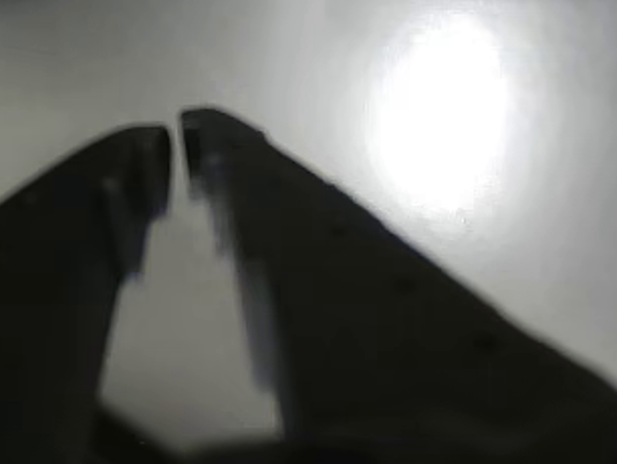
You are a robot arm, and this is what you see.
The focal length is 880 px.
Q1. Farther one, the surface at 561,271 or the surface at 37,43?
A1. The surface at 37,43 lies farther out.

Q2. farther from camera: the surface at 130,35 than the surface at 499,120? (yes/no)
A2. yes

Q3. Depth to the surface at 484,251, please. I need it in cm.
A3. It's 16.0 cm away.

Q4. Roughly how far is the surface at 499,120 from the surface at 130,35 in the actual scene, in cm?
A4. roughly 7.8 cm

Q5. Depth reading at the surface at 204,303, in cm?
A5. Looks like 21.7 cm.

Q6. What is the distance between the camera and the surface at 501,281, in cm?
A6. Roughly 16.2 cm.

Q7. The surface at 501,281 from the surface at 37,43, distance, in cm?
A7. It's about 11.5 cm.

